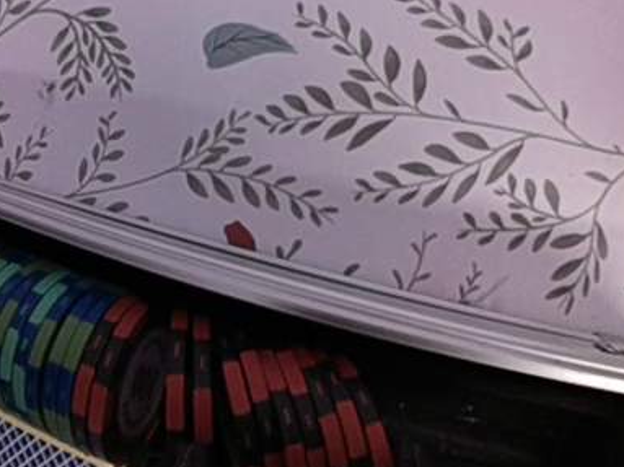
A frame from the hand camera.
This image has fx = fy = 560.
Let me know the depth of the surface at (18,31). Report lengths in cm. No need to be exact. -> 14 cm
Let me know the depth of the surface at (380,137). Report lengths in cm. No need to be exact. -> 13 cm
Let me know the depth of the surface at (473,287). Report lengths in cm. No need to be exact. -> 13 cm
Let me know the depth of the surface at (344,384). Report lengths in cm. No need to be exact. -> 10 cm
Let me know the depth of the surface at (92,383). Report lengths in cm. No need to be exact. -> 10 cm
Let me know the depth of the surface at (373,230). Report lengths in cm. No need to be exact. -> 13 cm
